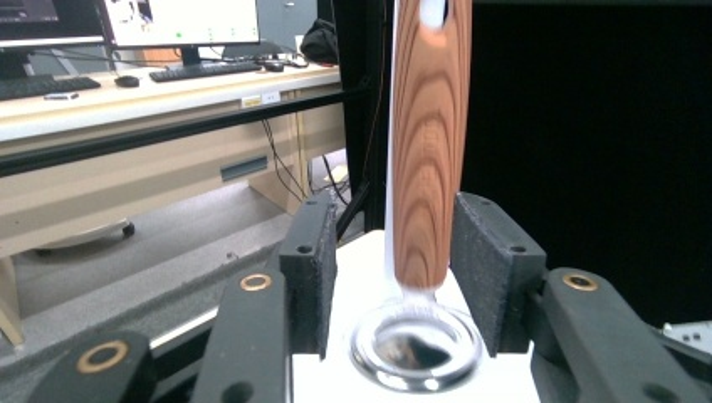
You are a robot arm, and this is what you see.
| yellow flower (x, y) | Not visible. |
| the spot at <227, 170> camera distance | 1.53 metres. |
| the spot at <115, 267> range from camera | 1.58 metres. |
| can see the mouse | Yep. |
